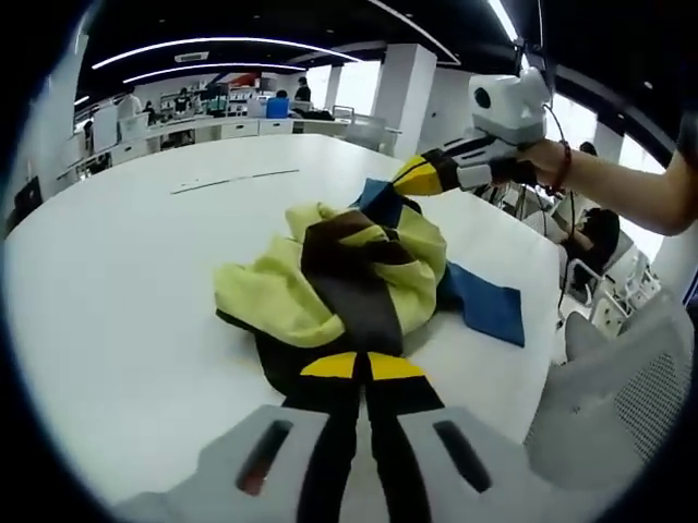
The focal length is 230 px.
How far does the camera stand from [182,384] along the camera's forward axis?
10.6cm

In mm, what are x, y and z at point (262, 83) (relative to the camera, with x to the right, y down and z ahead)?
(-2196, -3952, 3753)

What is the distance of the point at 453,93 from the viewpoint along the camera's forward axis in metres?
3.485

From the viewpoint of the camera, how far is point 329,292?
140 mm

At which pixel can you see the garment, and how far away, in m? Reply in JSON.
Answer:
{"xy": [349, 274], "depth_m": 0.156}

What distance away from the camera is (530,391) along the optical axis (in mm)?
139

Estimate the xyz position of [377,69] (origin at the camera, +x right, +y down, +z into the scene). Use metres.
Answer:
(0.410, -4.173, 3.818)

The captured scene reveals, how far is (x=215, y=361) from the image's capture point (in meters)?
0.129

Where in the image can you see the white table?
(131, 294)

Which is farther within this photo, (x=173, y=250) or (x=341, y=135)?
(x=341, y=135)

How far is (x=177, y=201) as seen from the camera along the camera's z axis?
296 mm

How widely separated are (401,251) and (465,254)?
187 mm

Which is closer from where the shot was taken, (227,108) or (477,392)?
(477,392)

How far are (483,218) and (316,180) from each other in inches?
14.61

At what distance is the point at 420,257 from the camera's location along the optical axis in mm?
181

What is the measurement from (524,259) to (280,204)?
42.8cm

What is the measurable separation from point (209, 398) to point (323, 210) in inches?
6.80

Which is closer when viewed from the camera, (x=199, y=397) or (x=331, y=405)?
(x=331, y=405)

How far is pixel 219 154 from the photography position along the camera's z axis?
551 millimetres
